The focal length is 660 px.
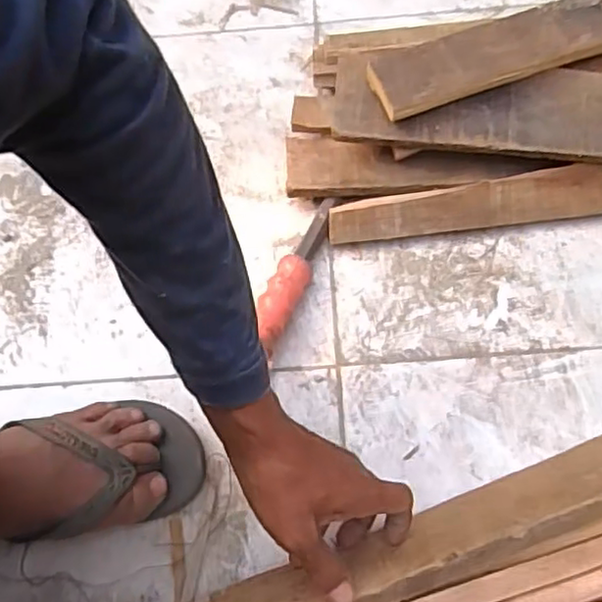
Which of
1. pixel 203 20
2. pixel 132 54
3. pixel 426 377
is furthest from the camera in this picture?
pixel 203 20

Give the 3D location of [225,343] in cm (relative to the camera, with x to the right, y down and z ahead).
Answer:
(-4.0, 2.3, 34.9)

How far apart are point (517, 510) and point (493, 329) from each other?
6.46 inches

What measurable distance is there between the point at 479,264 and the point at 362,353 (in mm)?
136

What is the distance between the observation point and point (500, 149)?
1.838 feet

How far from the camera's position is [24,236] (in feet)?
2.12

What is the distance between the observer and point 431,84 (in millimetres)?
545

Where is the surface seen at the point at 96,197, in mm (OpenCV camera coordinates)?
(-95, -48, 310)

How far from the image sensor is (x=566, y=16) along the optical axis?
560 millimetres

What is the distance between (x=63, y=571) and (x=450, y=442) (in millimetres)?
317

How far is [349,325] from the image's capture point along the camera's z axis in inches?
22.62

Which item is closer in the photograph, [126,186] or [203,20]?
[126,186]

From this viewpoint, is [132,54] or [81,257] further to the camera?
[81,257]

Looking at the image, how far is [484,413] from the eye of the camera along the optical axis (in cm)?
52.9

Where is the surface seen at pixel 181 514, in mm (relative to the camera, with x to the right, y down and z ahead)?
(-93, 168, 514)

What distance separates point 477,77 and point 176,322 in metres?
0.35

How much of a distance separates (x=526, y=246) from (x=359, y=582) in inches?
13.13

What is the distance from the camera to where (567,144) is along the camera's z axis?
55.8cm

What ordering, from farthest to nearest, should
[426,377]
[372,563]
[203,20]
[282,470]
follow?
[203,20]
[426,377]
[372,563]
[282,470]

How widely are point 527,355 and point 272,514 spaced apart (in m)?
0.28

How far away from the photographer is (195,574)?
1.599 feet

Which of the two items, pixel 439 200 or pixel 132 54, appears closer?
pixel 132 54

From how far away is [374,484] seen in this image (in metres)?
0.42
